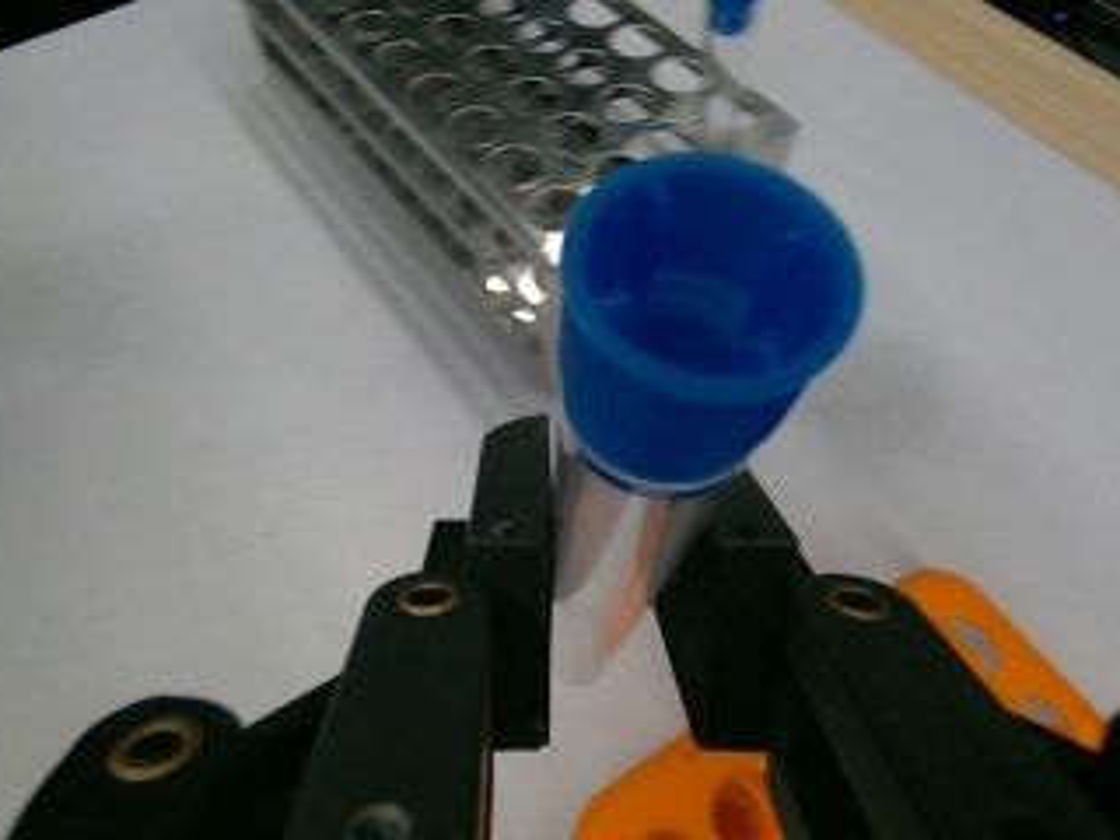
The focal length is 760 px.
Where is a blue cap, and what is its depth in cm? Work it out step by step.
Pixel: (708, 253)
Endpoints: (710, 155), (710, 477)
Apparent size = 477 - 155 = 322 px
Real size ≈ 2.3 cm
Depth = focal length · real size / apparent size = 760 · 2.3 / 322 = 5.4 cm
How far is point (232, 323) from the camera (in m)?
0.308
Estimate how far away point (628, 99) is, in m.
0.257
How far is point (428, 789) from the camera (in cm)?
4.8
